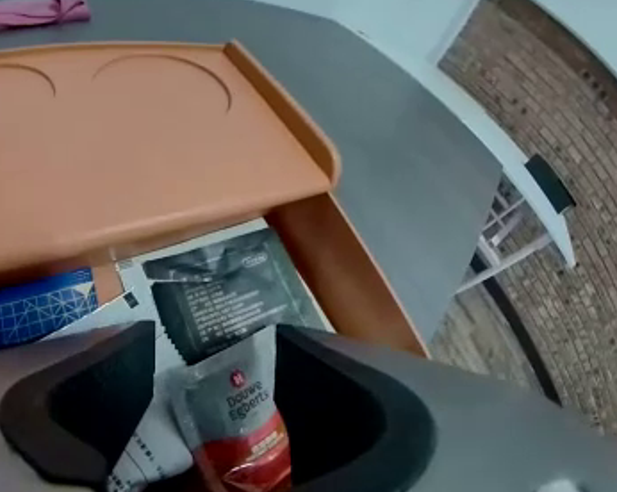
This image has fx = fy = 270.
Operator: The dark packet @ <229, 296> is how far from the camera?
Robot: The dark packet @ <229, 296> has a depth from the camera of 140 mm.
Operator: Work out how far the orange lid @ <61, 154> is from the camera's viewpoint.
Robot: The orange lid @ <61, 154> sits 69 mm from the camera.
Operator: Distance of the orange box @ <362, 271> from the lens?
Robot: In camera coordinates, the orange box @ <362, 271> has a depth of 149 mm.
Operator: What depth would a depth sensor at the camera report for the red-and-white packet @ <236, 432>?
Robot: The red-and-white packet @ <236, 432> sits 106 mm from the camera.
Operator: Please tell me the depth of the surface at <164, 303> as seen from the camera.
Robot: Looking through the camera, the surface at <164, 303> is about 122 mm away.
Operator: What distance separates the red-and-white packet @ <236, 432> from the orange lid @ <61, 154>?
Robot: The direct distance between the red-and-white packet @ <236, 432> and the orange lid @ <61, 154> works out to 137 mm.
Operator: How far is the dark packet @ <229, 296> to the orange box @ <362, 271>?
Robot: The estimated distance from the orange box @ <362, 271> to the dark packet @ <229, 296> is 71 mm.
